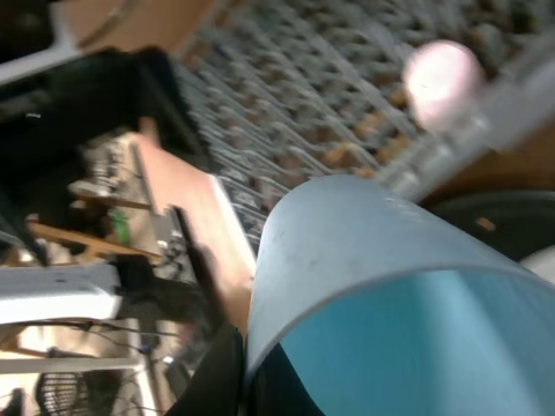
Operator: Estimate the camera's range to the spot at (532,135).
Robot: 0.408 m.
Operator: How far does the spot at (67,281) lie from the point of view of this shot?
Robot: 0.431 m.
Operator: Taking depth into account, what's the distance between the spot at (38,21) and the spot at (45,393)?
Robot: 2.082 m.
Operator: Compare the depth of the spot at (38,21) and the spot at (45,393); which is closer to the camera?
Robot: The spot at (38,21).
Operator: Checking: how far is the spot at (140,290) from my camera right now?
Robot: 0.477 m.
Operator: What is the Euclidean distance between the spot at (108,91) and the spot at (140,290)?
Robot: 0.320 m.
Operator: Which of the spot at (108,91) and the spot at (463,338) is the camera farther from?
Robot: The spot at (108,91).
Operator: Work out how far the spot at (532,135) is from the spot at (67,281).
Robot: 0.541 m.
